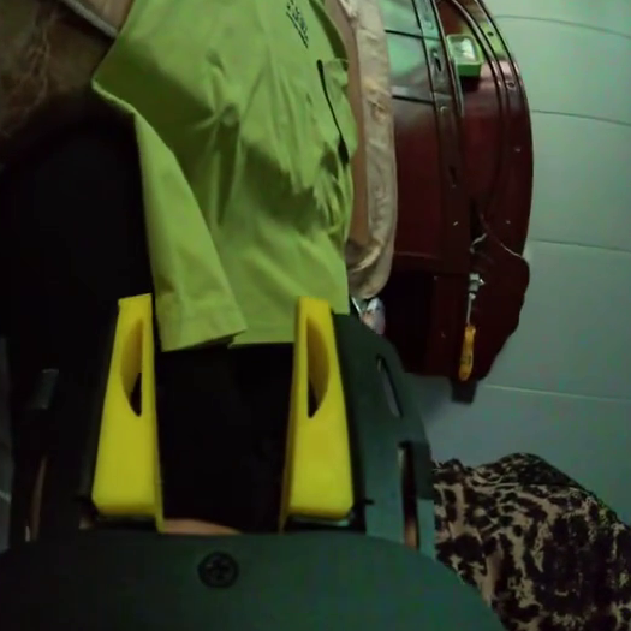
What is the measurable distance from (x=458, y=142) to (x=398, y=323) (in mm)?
820

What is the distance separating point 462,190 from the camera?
1.334 metres

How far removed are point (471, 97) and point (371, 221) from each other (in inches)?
38.76

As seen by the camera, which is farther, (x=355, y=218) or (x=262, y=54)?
(x=355, y=218)

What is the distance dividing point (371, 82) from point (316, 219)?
94.5 centimetres

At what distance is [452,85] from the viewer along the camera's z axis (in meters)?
1.329

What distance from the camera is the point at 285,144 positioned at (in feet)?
1.498

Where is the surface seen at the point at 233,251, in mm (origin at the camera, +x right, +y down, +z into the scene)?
(-101, -81, 417)

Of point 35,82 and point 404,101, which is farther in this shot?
point 404,101

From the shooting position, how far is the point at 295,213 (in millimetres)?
538

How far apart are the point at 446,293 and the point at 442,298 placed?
25 mm

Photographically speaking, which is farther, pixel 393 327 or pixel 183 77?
pixel 393 327

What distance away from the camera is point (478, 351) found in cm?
146.1

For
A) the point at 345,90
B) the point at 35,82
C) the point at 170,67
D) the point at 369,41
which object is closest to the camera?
the point at 35,82

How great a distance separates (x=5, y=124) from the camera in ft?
0.532

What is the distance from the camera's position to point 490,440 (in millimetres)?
1585

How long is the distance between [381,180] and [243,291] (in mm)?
970

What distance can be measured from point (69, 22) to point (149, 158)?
4.94 inches

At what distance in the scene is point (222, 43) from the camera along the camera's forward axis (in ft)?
0.955

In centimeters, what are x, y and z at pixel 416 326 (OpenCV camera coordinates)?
(42.2, 4.5, 141.1)

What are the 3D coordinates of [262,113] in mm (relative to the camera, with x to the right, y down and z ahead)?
(-54, -258, 387)

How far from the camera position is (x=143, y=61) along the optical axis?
0.196 m

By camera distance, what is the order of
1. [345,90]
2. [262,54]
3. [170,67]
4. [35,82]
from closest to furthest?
[35,82]
[170,67]
[262,54]
[345,90]
